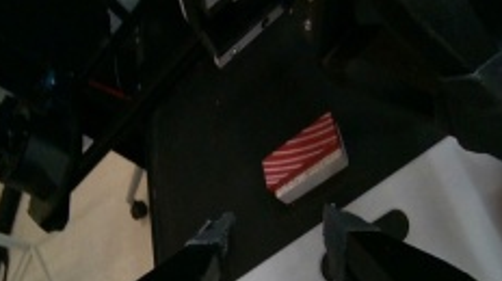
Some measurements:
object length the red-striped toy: 7.6 cm
